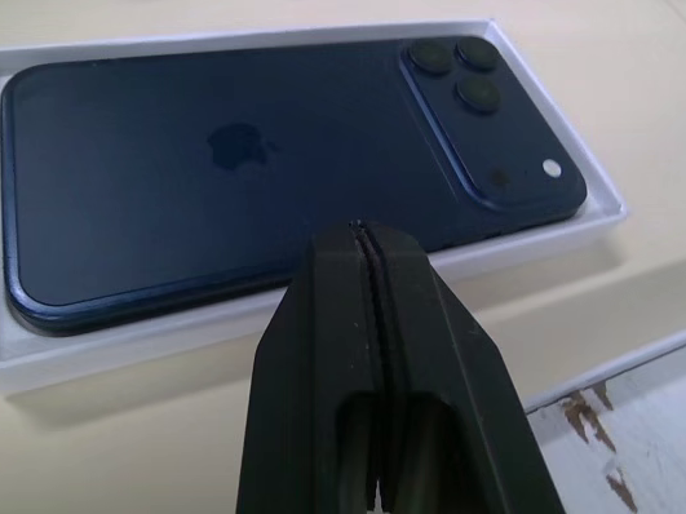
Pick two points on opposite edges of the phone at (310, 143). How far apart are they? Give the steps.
True span ≈ 15.8 cm
Edges: (3, 211), (528, 96)
Span in the image = √((528 - 3)² + (211 - 96)²) = 537 px
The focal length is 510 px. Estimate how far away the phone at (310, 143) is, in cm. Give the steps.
Distance = focal length × true span / span in the image = 510 × 15.8 / 537 = 15.0 cm
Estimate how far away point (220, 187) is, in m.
0.13
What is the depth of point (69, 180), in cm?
12.8
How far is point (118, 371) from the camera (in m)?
0.12
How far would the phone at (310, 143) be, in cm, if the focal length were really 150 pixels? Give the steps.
Distance = focal length × true span / span in the image = 150 × 15.8 / 537 = 4.4 cm
